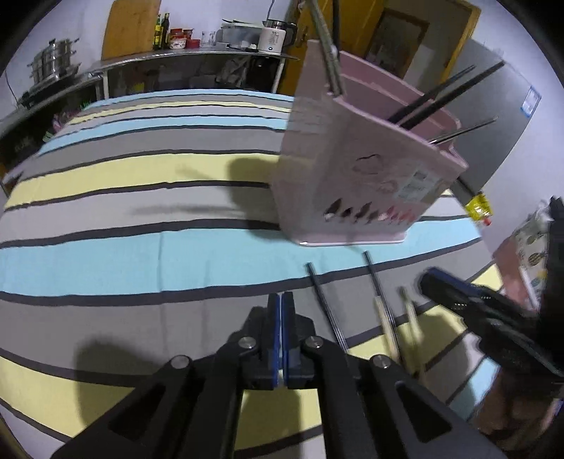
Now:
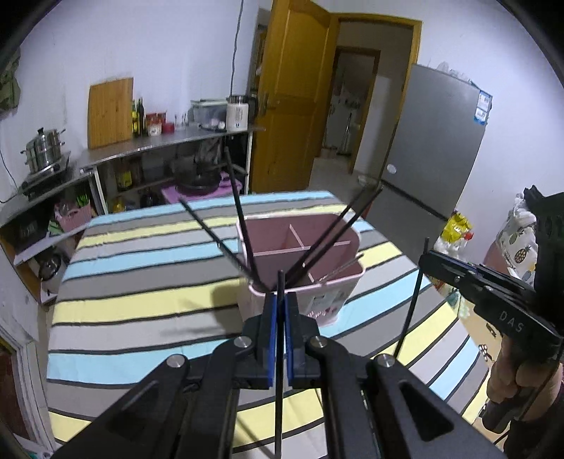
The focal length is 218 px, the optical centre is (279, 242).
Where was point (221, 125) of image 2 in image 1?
[252, 47]
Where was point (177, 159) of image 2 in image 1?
[197, 76]
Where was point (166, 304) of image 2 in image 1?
[154, 171]
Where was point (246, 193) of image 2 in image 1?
hidden
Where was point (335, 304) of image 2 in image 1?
[417, 204]
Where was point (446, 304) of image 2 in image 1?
[493, 265]
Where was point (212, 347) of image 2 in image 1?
[218, 238]
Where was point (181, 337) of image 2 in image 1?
[168, 216]
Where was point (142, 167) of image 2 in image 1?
[157, 80]
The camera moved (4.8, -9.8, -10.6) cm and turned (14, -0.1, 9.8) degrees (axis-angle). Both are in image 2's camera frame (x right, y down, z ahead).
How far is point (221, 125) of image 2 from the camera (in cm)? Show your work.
In image 1: (252, 47)
Lens distortion: too large to triangulate
Estimated depth ≈ 123.3 cm
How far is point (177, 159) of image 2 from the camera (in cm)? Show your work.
In image 1: (197, 76)
Lens distortion: too large to triangulate
Estimated depth ≈ 135.5 cm
